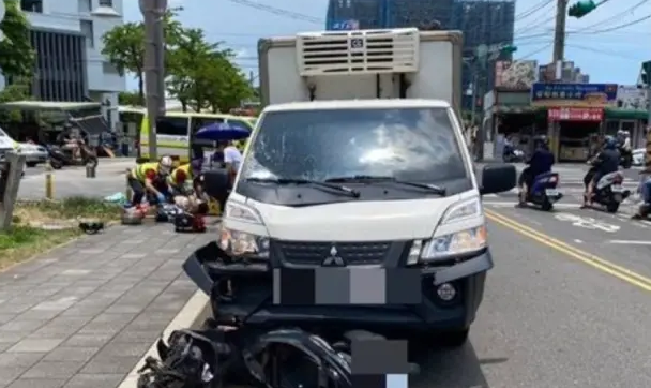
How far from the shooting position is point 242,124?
869 inches

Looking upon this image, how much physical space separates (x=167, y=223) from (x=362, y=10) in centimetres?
1806

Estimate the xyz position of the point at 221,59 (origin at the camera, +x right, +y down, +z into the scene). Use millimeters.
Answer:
(-6704, -8625, 45348)

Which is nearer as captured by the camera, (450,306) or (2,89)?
(450,306)

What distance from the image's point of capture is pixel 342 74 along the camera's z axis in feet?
24.6

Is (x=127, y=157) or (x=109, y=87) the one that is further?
(x=109, y=87)

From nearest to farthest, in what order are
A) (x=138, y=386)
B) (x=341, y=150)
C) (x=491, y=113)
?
(x=138, y=386), (x=341, y=150), (x=491, y=113)

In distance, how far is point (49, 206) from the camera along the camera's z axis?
13495 mm

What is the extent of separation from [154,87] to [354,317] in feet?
31.7

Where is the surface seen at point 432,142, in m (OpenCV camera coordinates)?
(0.86, -0.42, 5.67)

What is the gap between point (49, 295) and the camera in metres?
6.92

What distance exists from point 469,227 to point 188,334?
204cm

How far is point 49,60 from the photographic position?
195ft

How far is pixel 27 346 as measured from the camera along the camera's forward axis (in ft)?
17.4

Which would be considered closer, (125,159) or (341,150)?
(341,150)

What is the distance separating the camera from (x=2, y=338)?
18.1ft

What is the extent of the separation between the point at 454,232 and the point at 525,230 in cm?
902

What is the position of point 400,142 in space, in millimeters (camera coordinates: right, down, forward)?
(610, -419, 5657)

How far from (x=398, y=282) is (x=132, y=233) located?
758 centimetres

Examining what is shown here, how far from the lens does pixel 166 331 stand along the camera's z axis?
18.8 feet

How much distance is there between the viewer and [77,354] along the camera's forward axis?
5152mm

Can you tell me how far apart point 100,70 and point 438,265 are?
215 ft

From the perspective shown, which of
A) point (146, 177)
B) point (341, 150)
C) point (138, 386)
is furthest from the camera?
point (146, 177)
